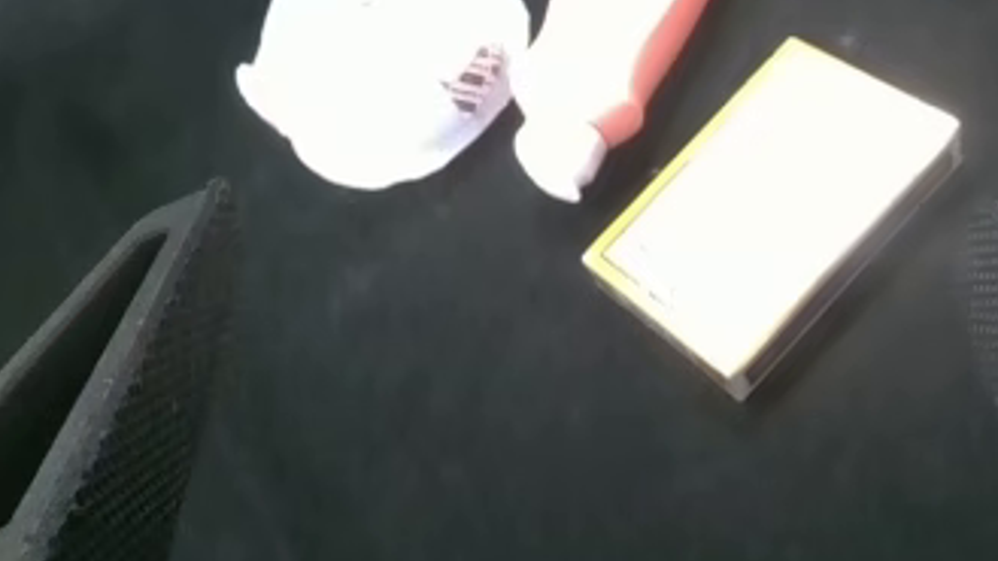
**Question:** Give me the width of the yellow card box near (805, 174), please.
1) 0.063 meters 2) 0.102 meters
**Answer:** 1

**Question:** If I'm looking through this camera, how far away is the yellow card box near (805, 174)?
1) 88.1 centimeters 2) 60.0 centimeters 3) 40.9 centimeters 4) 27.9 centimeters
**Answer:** 4

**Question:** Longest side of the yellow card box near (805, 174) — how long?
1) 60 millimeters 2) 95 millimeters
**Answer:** 2

